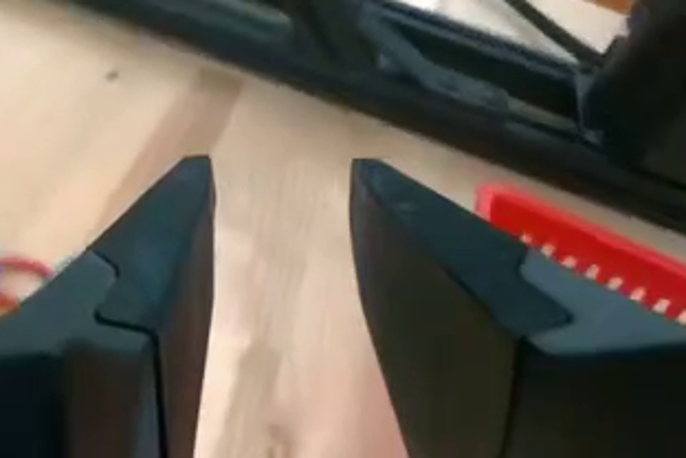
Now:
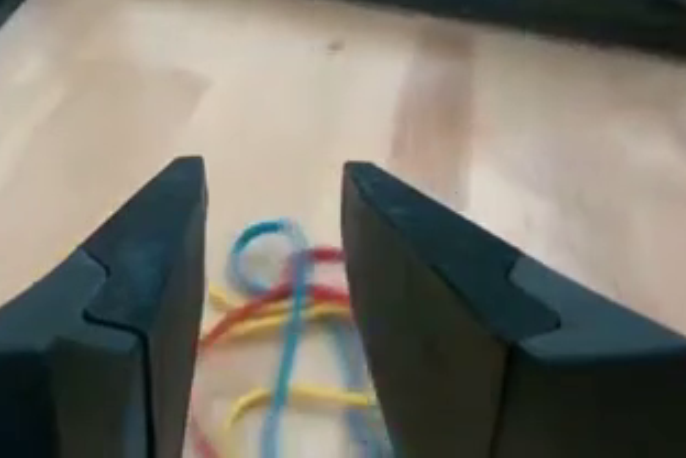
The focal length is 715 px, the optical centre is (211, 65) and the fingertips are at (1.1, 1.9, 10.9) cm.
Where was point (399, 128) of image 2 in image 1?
[139, 160]
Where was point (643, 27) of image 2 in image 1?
[384, 95]
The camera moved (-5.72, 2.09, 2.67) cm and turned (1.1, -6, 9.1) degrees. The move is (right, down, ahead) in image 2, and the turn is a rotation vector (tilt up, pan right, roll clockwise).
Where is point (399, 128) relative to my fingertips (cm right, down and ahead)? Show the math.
In image 1: (139, 160)
Lens distortion: small
Corrected for the turn = (139, 160) rotated by (-1.1, 6, -9.1) degrees = (231, 178)
Shift in x = 231 - 399 = -168 px
Pixels from centre = 231 - 211 = 20 px
Depth = (focal length · move right - pixels from centre · move ahead) / shift = (715 · (-5.72) - 20 · 2.67) / (-168) = (-4089.8 - 53.4) / (-168) = -4143.2 / (-168) = 24.7 cm
Right of the camera = (x - centre x) · depth / focal length = (399 - 211) · 24.7 / 715 = 6.5 cm
Down from the camera = (y - centre y) · depth / focal length = (128 - 65) · 24.7 / 715 = 2.2 cm
Offset = (right, down, depth) - fingertips = (6.5, 2.2, 24.7) - (1.1, 1.9, 10.9) = (5.4, 0.3, 13.8) cm
Would closing now pinch that exact spot? no
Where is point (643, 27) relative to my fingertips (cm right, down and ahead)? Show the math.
In image 1: (384, 95)
Lens distortion: small
Corrected for the turn = (384, 95) rotated by (-1.1, 6, -9.1) degrees = (469, 75)
Shift in x = 469 - 643 = -174 px
Pixels from centre = 469 - 211 = 258 px
Depth = (focal length · move right - pixels from centre · move ahead) / shift = (715 · (-5.72) - 258 · 2.67) / (-174) = (-4089.8 - 688.86) / (-174) = -4778.66 / (-174) = 27.5 cm
Right of the camera ≈ 16.8 cm
Down from the camera ≈ -1.5 cm
Offset = (right, down, depth) - fingertips = (16.8, -1.5, 27.5) - (1.1, 1.9, 10.9) = (15.7, -3.4, 16.6) cm
Would closing now pinch that exact spot? no
